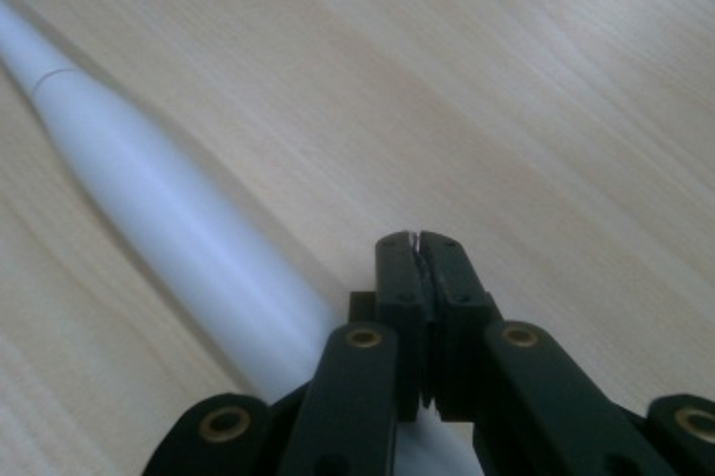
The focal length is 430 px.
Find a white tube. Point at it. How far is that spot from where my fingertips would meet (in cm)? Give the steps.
Where the fingertips would meet: at (408, 271), depth ≈ 11.2 cm
White tube: at (269, 322), depth ≈ 9.2 cm
Forward = object depth − fingertip depth = 9.2 − 11.2 = -2.0 cm
Right of the fingertips ≈ -3.1 cm
Down from the fingertips ≈ 0.9 cm
Distance = √(forward² + right² + down²) = √((-2.0)² + (-3.1)² + 0.9²) = 3.8 cm
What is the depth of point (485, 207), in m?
0.136
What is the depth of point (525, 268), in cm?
13.1
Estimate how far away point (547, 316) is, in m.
0.127
